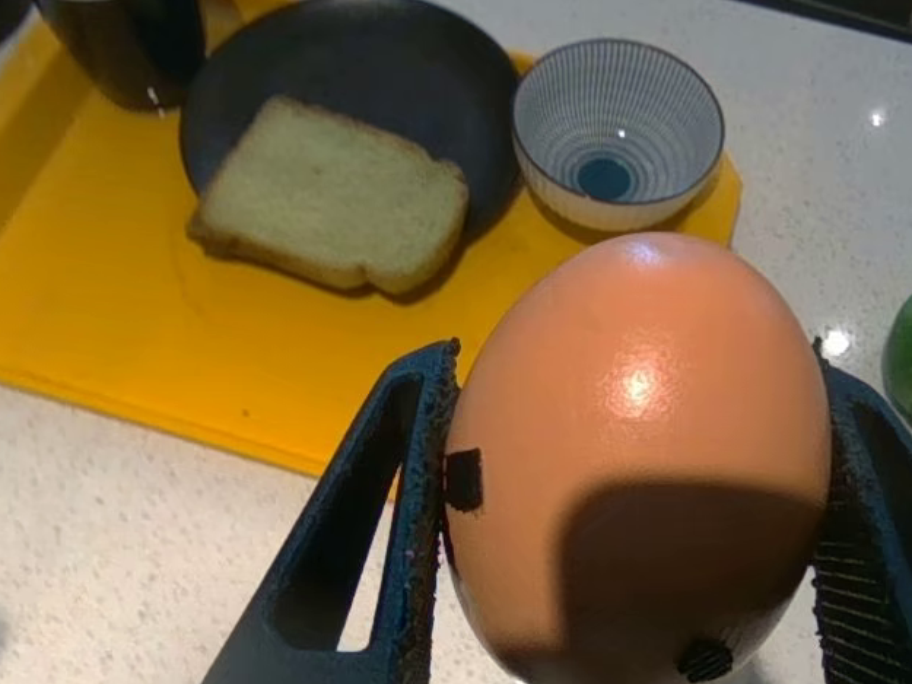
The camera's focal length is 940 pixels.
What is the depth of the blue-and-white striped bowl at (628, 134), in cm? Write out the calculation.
Physical size ~ 11.2 cm
Edge pixels: (514, 134), (723, 134)
Size in the image = 723 - 514 = 209 px
Depth = focal length * physical size / size in the image = 940 * 11.2 / 209 = 50.4 cm
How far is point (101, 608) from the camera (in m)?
0.443
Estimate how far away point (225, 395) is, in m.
0.491
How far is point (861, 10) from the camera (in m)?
1.689
